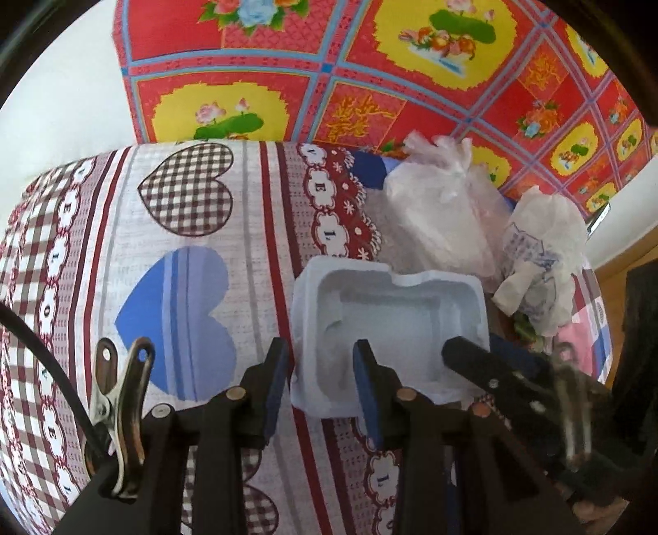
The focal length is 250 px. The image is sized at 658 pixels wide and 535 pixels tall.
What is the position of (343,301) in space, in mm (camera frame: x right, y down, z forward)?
(13, 10, 135)

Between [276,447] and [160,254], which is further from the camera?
[160,254]

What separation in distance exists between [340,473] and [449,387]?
0.261 feet

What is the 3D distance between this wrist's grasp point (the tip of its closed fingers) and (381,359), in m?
0.038

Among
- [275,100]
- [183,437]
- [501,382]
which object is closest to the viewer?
[183,437]

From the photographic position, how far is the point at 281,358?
10.4 centimetres

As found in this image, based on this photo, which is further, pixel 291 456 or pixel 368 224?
pixel 368 224

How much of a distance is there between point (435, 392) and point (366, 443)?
0.048 meters

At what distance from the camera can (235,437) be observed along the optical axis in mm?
61

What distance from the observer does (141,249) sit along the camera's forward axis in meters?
0.125

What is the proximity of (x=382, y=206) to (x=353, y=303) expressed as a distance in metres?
0.091

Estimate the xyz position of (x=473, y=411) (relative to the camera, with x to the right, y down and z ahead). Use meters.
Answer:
(0.052, 0.044, 0.065)

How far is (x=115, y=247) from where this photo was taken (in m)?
0.120

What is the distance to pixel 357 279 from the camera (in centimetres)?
12.7

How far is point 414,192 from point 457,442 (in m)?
0.166

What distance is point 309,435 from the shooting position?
0.114 metres

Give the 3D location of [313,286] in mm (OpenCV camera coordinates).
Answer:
(-2, 2, 110)

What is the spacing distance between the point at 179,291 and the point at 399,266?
5.57 inches

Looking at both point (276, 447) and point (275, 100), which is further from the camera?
point (275, 100)

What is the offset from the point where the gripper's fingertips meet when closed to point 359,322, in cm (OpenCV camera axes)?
(2.3, -1.2, 0.6)

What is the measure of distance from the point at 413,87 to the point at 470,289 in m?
0.162

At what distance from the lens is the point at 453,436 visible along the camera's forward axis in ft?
0.202

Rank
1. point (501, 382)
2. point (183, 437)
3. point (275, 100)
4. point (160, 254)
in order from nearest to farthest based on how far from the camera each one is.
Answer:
point (183, 437) → point (501, 382) → point (160, 254) → point (275, 100)

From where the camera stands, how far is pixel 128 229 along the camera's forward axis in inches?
4.97

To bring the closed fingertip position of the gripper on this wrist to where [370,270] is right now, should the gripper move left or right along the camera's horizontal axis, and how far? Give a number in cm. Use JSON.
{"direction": "right", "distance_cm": 2.6}

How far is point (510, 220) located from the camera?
173 mm

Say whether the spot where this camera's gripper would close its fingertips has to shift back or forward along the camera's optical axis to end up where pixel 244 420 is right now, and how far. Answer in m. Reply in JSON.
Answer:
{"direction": "back", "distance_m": 0.061}
